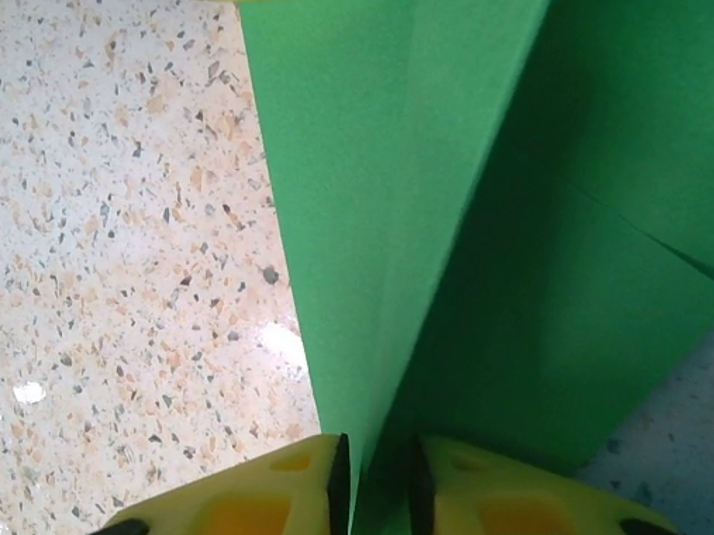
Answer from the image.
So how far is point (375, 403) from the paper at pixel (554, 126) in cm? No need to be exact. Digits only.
5
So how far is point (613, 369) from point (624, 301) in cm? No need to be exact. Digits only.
1
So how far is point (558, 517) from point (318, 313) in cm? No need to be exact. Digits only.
5
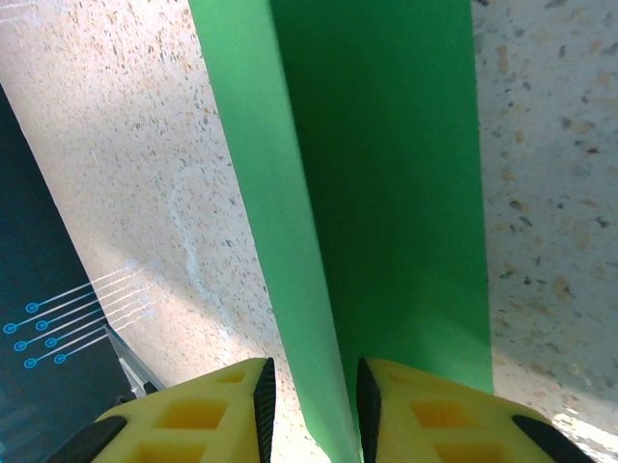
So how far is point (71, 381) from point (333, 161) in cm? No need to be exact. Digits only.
82
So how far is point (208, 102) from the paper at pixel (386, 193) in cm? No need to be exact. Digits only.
10
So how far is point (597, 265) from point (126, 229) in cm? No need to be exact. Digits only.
32
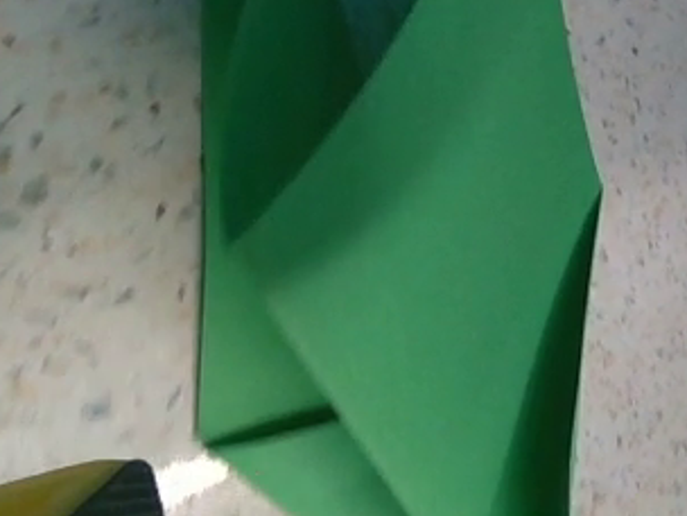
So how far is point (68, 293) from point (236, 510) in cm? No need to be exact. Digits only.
5
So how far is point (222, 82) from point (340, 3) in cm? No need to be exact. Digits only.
3
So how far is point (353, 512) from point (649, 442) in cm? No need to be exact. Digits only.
11
